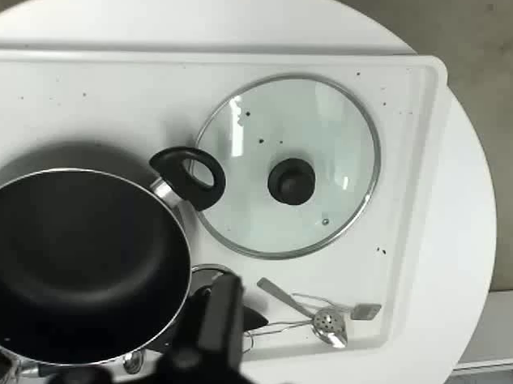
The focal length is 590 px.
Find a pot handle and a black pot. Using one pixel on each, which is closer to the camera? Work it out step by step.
Pot handle: pixel (189, 178), depth ≈ 60.7 cm
Black pot: pixel (70, 264), depth ≈ 74.3 cm
Depths: 60.7 < 74.3
Answer: pot handle
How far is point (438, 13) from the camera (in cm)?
144.7
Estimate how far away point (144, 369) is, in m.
0.81
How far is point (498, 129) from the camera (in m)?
1.63
